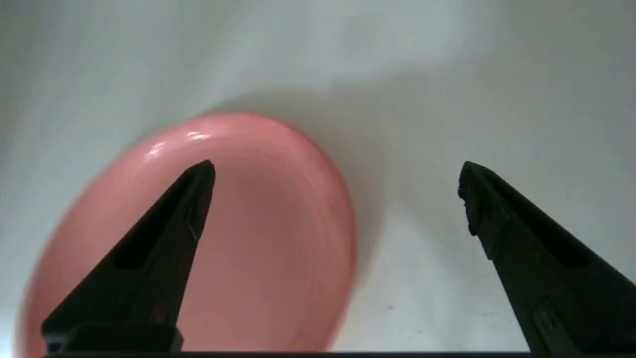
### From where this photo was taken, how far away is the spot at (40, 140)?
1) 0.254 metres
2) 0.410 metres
1

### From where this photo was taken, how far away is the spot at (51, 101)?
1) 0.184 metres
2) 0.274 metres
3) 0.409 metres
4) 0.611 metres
2

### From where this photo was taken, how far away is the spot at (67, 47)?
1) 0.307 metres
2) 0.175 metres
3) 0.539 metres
1

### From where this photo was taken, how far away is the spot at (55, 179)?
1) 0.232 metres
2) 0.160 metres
1

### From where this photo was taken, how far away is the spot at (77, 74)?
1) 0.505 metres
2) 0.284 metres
2

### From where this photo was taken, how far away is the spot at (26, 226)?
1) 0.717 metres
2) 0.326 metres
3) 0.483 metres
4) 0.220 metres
4

